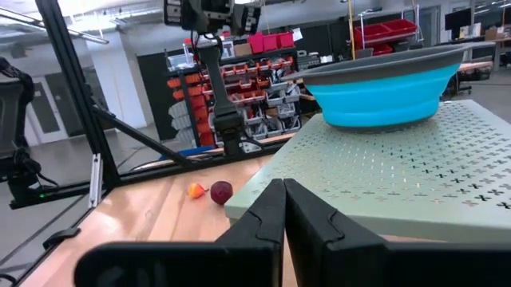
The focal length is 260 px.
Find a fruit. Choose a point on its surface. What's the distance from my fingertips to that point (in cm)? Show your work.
Where the fingertips would meet: at (281, 188), depth ≈ 10.9 cm
Fruit: at (220, 187), depth ≈ 51.1 cm
Ahead = object depth - fingertip depth = 51.1 - 10.9 = 40.2 cm
Right of the fingertips ≈ -8.1 cm
Down from the fingertips ≈ 6.6 cm
Straight-line distance = √(ahead² + right² + down²) = √(40.2² + (-8.1)² + 6.6²) = 41.5 cm
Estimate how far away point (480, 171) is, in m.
0.180
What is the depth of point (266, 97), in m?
2.334
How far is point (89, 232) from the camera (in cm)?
51.0
